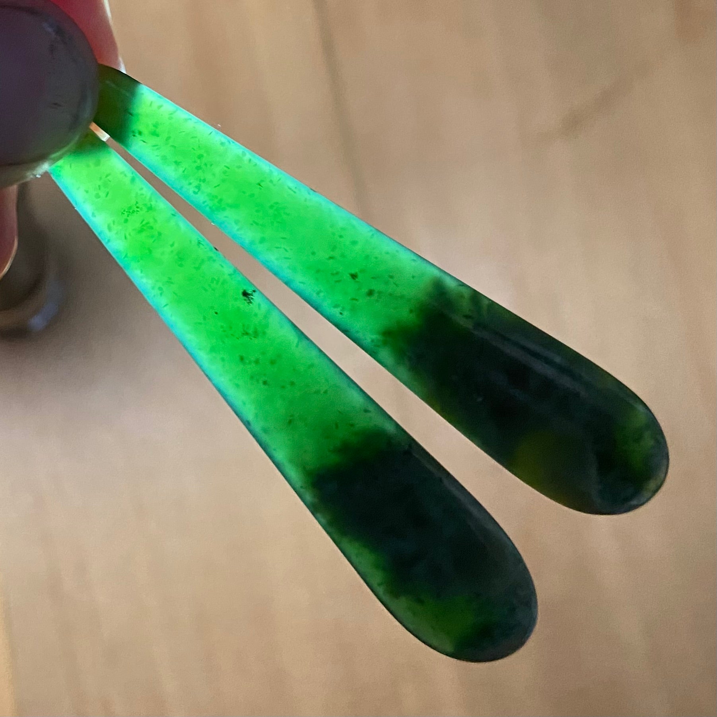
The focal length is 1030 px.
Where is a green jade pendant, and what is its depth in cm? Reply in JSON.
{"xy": [409, 316], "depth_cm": 8.4}
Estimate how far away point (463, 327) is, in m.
0.083
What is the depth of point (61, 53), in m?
0.083
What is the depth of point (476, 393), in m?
0.082
